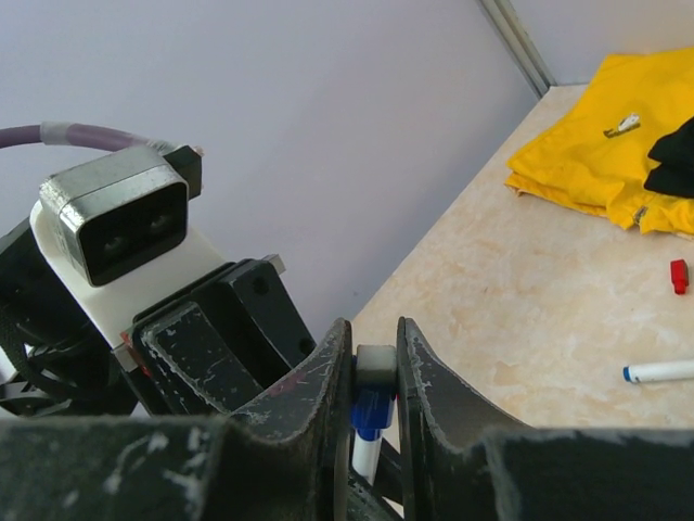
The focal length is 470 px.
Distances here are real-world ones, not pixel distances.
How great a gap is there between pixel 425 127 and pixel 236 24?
330 mm

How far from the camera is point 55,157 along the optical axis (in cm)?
64.5

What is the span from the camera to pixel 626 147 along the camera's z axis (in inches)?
21.11

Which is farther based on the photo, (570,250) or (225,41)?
(225,41)

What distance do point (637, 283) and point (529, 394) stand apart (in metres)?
0.155

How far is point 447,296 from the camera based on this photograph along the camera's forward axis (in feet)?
2.128

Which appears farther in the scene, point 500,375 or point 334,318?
point 334,318

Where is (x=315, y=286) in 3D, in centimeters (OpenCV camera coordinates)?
(-5.2, 4.3, 80.3)

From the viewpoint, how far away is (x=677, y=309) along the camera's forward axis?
1.307 feet

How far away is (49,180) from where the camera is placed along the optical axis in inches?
6.39

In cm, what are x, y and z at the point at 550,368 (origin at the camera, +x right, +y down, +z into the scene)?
(20.7, 11.0, 45.7)

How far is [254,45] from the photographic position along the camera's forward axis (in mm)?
681

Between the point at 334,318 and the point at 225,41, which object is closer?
the point at 225,41

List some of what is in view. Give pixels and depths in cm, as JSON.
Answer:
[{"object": "white barrel", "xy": [367, 456], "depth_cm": 15.8}]

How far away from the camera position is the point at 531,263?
569 millimetres

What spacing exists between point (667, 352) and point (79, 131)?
0.450 metres

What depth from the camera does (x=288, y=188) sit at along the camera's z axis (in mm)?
747

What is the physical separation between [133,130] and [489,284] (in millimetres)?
522
